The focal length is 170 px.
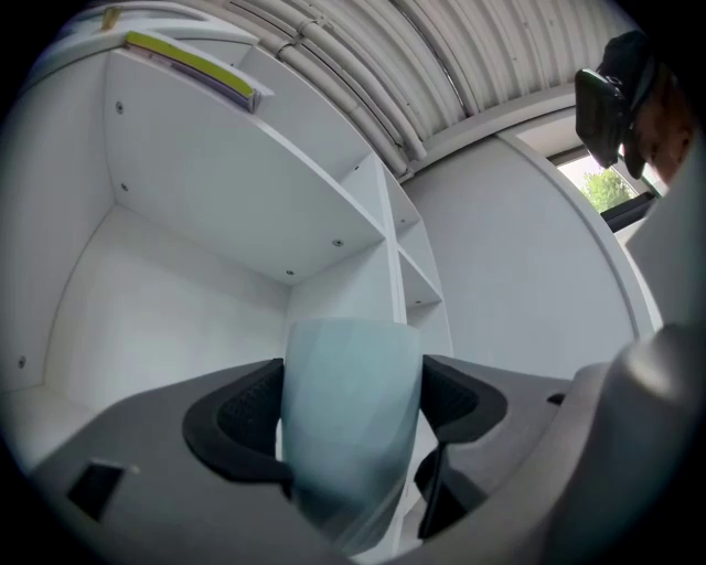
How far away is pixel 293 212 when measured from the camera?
17.6cm

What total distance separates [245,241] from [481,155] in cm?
150.0

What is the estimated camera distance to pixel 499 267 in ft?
2.033

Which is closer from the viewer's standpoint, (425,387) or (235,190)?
(425,387)

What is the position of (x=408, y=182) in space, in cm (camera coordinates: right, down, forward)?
(44.7, -79.2, 118.5)

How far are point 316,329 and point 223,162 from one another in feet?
0.581

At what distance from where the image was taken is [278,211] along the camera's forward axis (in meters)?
0.174

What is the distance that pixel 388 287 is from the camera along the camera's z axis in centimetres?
18.1

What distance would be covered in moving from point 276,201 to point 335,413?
0.633ft

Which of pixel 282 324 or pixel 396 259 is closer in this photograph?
pixel 396 259

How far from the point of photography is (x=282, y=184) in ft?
0.476

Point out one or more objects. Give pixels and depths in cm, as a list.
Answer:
- cup [351, 418]: 6.7 cm

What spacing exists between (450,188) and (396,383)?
1245 millimetres

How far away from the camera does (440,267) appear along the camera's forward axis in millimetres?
806

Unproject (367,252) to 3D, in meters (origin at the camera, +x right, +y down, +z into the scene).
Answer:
(0.020, -0.040, 0.223)

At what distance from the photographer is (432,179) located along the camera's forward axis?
1.040 m

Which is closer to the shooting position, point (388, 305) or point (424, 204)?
point (388, 305)

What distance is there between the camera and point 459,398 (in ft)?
0.201
